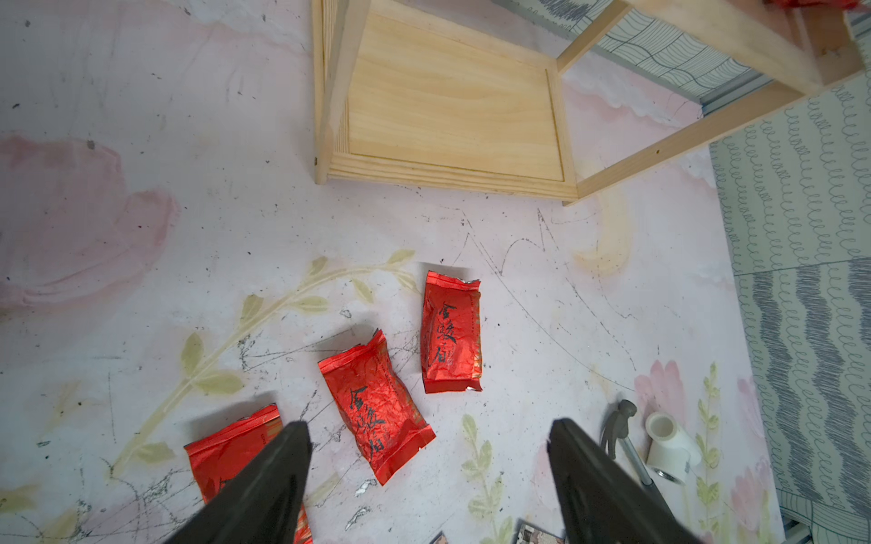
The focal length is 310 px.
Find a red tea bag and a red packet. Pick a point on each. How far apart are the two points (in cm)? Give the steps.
Red tea bag: pixel (222, 454), depth ≈ 20.1 cm
Red packet: pixel (382, 418), depth ≈ 23.0 cm
Difference in the image plane ≈ 10.2 cm
Depth difference = 23.0 - 20.1 = 2.9 cm
Straight-line distance = √(difference in the image plane² + depth difference²) = √(10.2² + 2.9²) = 10.6 cm
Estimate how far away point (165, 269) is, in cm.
21.5
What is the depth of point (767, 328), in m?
0.555
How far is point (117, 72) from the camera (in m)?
0.222
